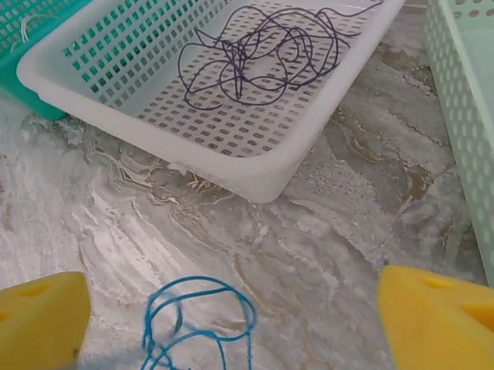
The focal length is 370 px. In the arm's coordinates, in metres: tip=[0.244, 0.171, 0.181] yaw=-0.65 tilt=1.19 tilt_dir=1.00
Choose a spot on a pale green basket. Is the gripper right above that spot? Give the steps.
Pale green basket: at (480, 3)
Spot straight below the gripper: below the picture
Gap right in the picture: about 0.218 m
Gap up in the picture: about 0.296 m
Picture right, in the arm's axes = (cos(yaw), sin(yaw)) = (cos(-0.65), sin(-0.65)) = (0.796, -0.605)
Picture up, in the arm's axes = (-sin(yaw), cos(yaw)) = (0.605, 0.796)
Move = gap right * picture right + gap up * picture up = 0.218 * (0.796, -0.605) + 0.296 * (0.605, 0.796) = (0.353, 0.104) m
Target = tip + move = (0.244, 0.171) + (0.353, 0.104) = (0.597, 0.275) m
Distance to move = sqrt(0.353^2 + 0.104^2) = 0.368 m
Lined up (within 0.02 m)? 0.368 >= 0.02, so no
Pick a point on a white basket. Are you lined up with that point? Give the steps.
White basket: at (104, 67)
Spot straight below the gripper: below the picture
Gap right in the picture: about -0.145 m
Gap up in the picture: about 0.267 m
Picture right, in the arm's axes = (cos(yaw), sin(yaw)) = (cos(-0.65), sin(-0.65)) = (0.796, -0.605)
Picture up, in the arm's axes = (-sin(yaw), cos(yaw)) = (0.605, 0.796)
Move = gap right * picture right + gap up * picture up = -0.145 * (0.796, -0.605) + 0.267 * (0.605, 0.796) = (0.046, 0.300) m
Target = tip + move = (0.244, 0.171) + (0.046, 0.300) = (0.290, 0.471) m
Distance to move = sqrt(0.046^2 + 0.300^2) = 0.304 m
Lined up (within 0.02 m)? 0.304 >= 0.02, so no
